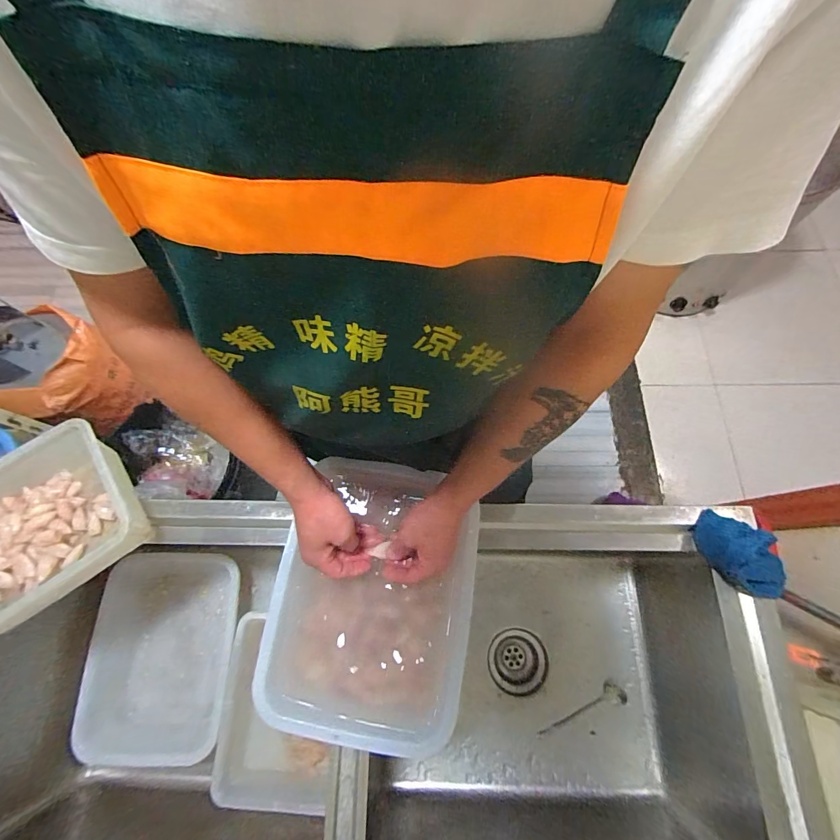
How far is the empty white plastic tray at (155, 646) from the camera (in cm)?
74.3
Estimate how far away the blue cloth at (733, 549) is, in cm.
58.2
